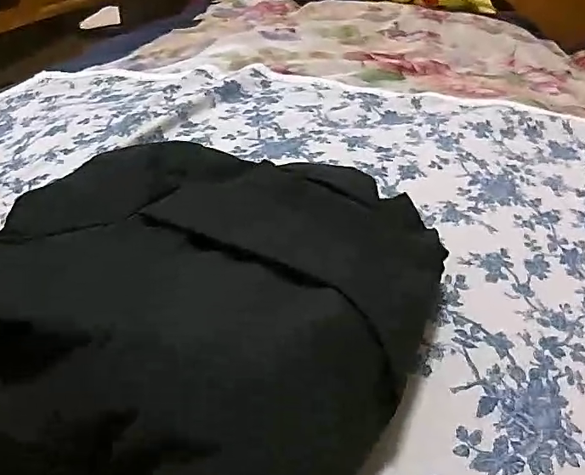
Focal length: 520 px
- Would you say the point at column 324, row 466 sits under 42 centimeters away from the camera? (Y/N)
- Y
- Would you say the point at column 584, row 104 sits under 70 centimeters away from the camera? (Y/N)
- N
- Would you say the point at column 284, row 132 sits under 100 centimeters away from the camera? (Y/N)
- Y
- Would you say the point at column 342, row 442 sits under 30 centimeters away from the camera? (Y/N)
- Y
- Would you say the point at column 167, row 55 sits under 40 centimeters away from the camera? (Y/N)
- N
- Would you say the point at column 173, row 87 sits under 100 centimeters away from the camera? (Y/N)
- Y
